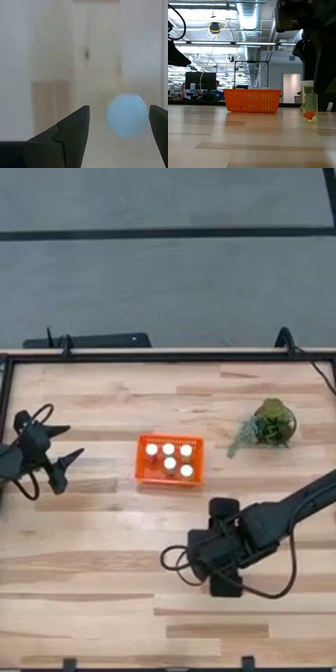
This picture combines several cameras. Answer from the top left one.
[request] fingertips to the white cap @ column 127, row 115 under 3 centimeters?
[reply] Yes.
